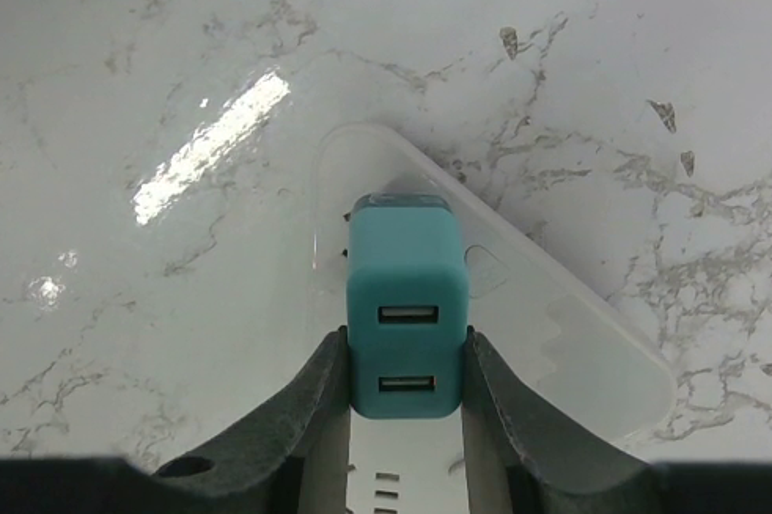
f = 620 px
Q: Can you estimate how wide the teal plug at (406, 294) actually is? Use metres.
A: 0.025
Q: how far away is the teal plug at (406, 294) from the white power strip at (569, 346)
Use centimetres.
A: 10.5
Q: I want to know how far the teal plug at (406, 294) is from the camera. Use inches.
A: 5.1
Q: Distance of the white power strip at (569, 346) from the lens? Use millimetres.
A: 215
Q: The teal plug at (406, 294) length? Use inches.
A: 2.2
